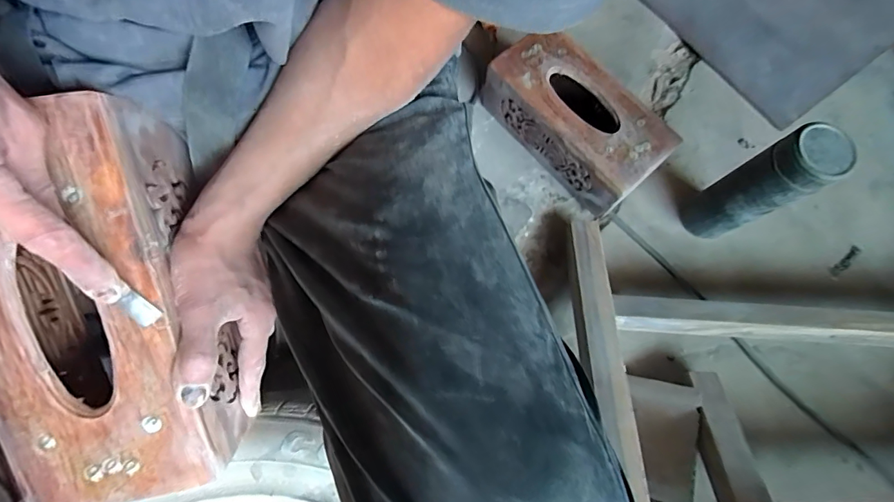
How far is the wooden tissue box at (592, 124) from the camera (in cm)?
64.7
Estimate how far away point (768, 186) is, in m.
0.533
